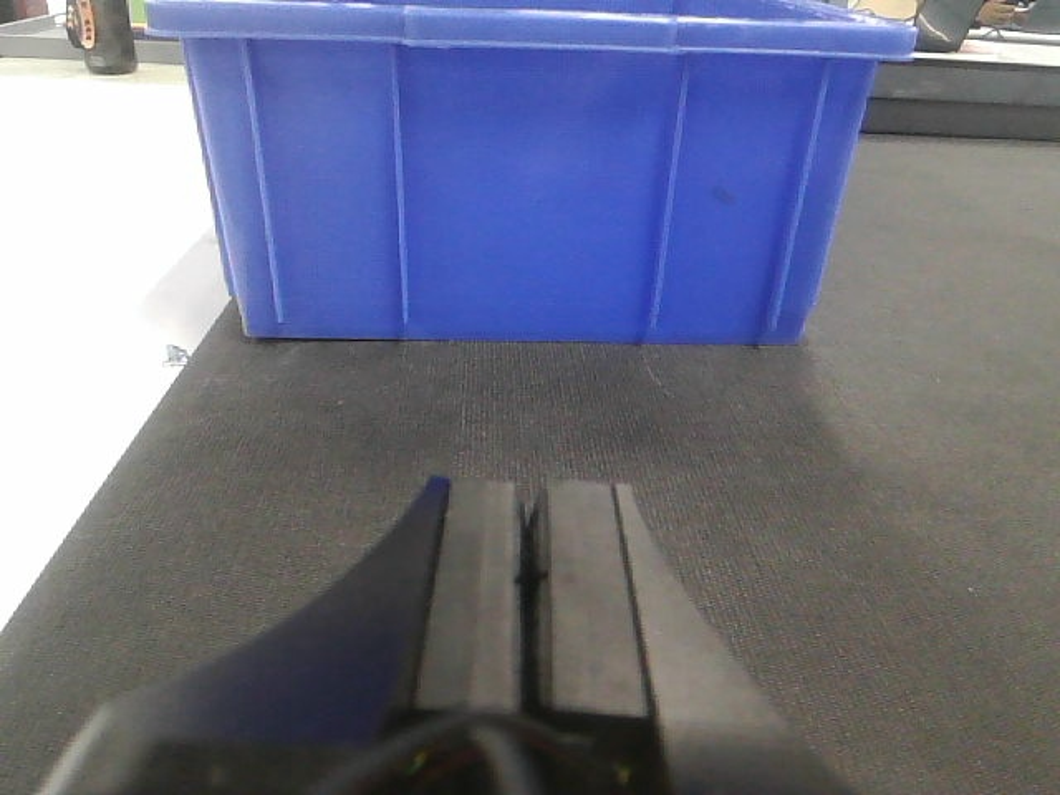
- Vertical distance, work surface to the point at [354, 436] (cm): 0.0
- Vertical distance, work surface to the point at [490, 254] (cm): 5.5
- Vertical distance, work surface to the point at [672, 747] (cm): 14.5
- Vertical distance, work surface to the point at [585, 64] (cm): 15.0
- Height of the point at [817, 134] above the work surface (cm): 12.0
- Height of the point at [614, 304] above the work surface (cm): 2.6
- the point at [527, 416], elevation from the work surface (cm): 0.0
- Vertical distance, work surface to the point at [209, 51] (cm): 15.1
